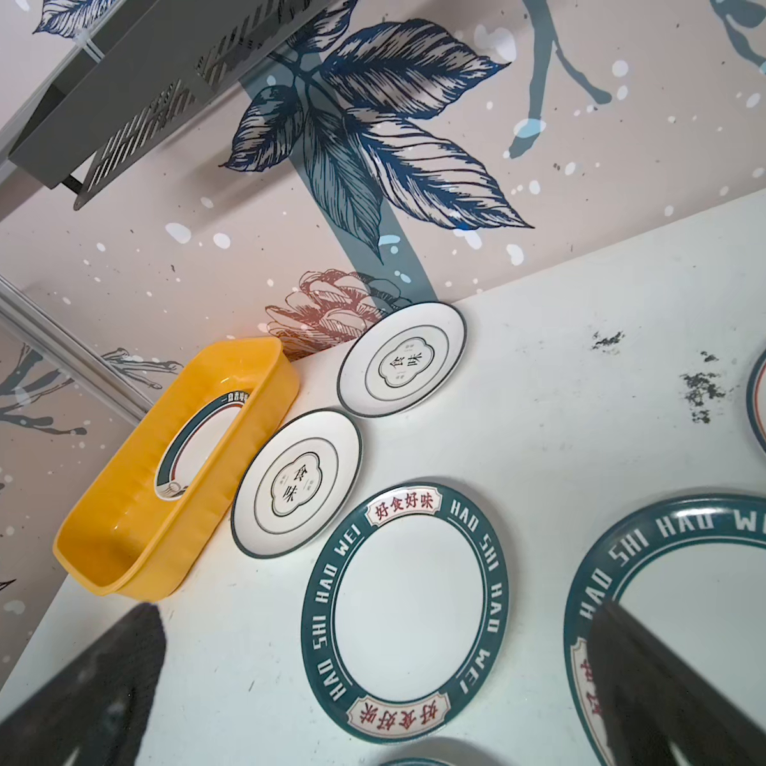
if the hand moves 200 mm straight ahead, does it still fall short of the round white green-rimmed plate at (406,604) no
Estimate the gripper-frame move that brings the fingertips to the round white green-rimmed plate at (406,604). Measured from the fingertips in the tool frame, the round white green-rimmed plate at (406,604) lies 2.7 cm right, 22.1 cm down and 16.9 cm forward.
